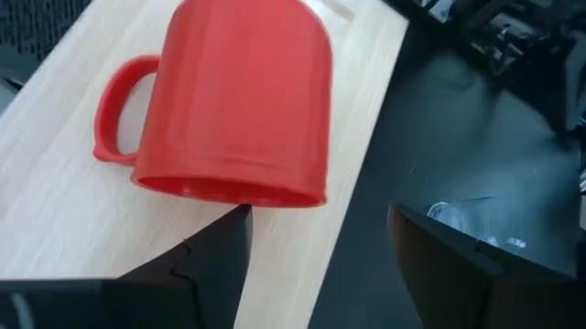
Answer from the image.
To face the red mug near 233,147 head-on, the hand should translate 0.030 m to the left and 0.029 m up.
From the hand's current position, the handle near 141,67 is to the left.
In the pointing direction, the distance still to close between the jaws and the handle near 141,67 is 0.075 m.
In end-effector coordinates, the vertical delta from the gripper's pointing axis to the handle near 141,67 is 0.052 m up.
